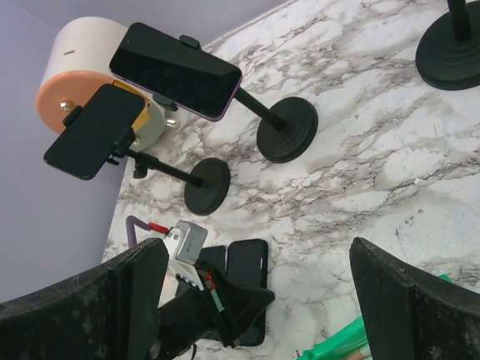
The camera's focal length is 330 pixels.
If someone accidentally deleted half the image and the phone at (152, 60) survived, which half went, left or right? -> Right
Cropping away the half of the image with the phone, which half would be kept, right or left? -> Right
